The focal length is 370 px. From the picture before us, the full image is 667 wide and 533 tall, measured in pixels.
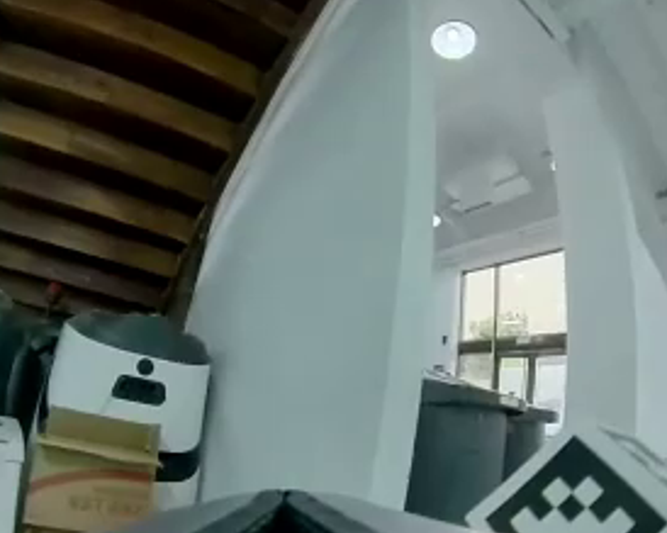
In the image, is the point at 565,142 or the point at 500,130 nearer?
the point at 565,142

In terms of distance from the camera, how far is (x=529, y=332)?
6.565 m

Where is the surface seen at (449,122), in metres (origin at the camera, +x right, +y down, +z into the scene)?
(1.766, -2.187, 5.456)

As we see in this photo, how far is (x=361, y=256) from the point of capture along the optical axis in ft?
2.768

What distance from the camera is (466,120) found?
5.397 metres

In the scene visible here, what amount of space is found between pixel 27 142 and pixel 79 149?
9.43 inches

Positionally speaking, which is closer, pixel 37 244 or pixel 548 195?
pixel 37 244

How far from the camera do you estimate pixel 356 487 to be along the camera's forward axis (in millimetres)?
602

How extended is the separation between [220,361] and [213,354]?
0.446 feet

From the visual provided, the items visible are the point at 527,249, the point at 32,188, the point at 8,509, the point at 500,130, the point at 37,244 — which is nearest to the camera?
the point at 8,509

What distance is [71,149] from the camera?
1.375m

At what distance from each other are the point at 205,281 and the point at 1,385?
4.068 feet

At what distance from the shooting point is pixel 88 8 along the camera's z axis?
110.0 centimetres

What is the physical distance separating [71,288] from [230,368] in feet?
4.162

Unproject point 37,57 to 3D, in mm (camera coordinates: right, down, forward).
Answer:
(-1174, -916, 1146)

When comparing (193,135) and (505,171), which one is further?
(505,171)

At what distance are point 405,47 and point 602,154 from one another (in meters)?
0.881

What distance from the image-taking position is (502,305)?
724.8cm

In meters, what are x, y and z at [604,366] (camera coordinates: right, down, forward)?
(0.882, 0.294, 1.039)

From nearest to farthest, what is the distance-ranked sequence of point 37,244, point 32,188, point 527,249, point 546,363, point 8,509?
point 8,509, point 32,188, point 37,244, point 546,363, point 527,249

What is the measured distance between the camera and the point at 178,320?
215.3 cm

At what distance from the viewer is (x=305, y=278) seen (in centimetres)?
103.6

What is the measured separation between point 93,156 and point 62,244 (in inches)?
22.10
